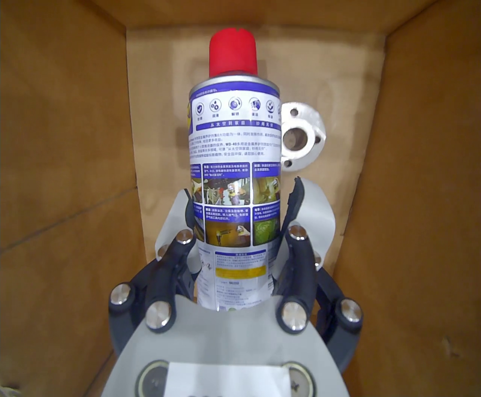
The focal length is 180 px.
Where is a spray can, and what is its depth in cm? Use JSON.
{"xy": [235, 157], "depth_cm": 9.0}
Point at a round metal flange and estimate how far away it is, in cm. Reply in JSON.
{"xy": [303, 137], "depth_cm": 14.1}
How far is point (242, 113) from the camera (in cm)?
8.8
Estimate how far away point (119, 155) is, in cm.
16.2
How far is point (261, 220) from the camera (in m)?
0.10
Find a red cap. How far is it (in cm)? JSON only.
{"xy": [233, 52], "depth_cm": 9.7}
